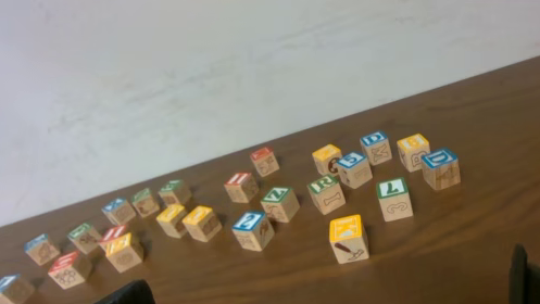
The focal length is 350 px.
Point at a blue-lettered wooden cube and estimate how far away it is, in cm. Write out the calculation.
Pixel: (440, 161)
Endpoints: (437, 149), (444, 188)
Size in pixels = √((444 − 437)² + (188 − 149)²) = 40 px
Real size ≈ 4.2 cm
Distance = focal length × real size ÷ size in pixels = 350 × 4.2 ÷ 40 = 36.8 cm
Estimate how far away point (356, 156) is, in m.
0.430
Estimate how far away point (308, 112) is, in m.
0.614
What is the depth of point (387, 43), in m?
0.568
